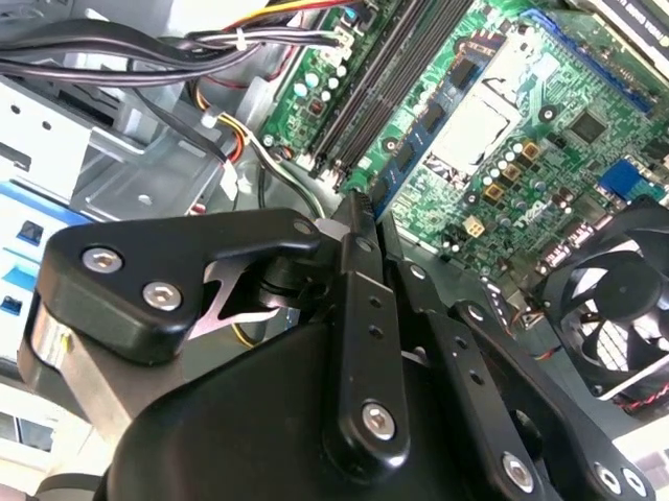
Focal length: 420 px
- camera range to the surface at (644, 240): 24 cm
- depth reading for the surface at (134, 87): 20 cm
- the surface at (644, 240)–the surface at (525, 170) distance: 9 cm
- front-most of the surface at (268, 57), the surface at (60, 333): The surface at (60, 333)
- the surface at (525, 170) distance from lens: 30 cm
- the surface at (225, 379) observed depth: 7 cm
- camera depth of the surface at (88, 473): 39 cm
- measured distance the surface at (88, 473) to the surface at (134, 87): 38 cm
